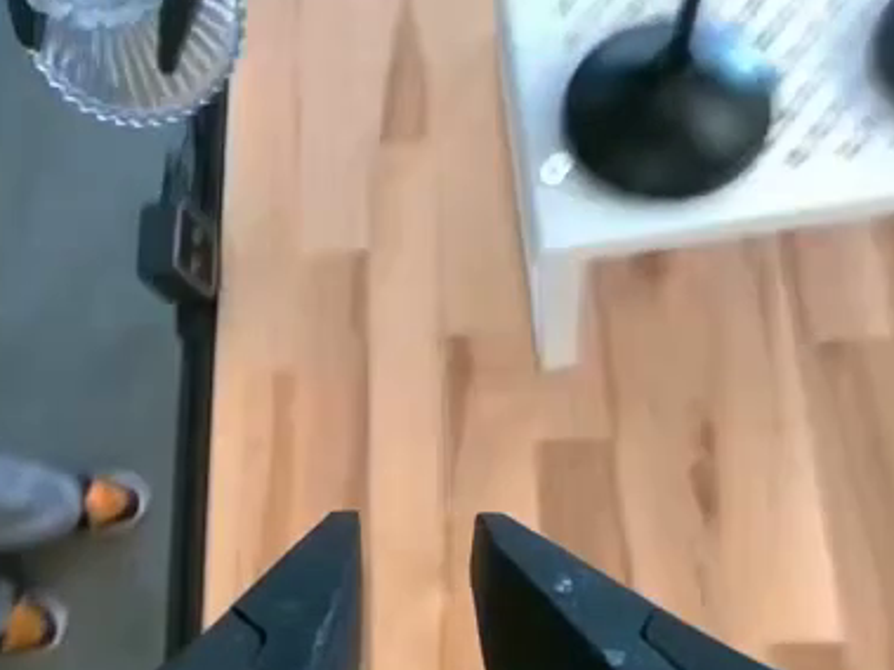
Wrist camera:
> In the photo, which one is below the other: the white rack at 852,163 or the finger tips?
The finger tips
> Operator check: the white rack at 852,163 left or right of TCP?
Right
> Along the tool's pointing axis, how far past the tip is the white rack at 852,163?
Approximately 16.6 cm
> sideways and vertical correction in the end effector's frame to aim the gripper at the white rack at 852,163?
15.2 cm right and 4.4 cm up
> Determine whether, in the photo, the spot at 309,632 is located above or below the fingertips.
Below
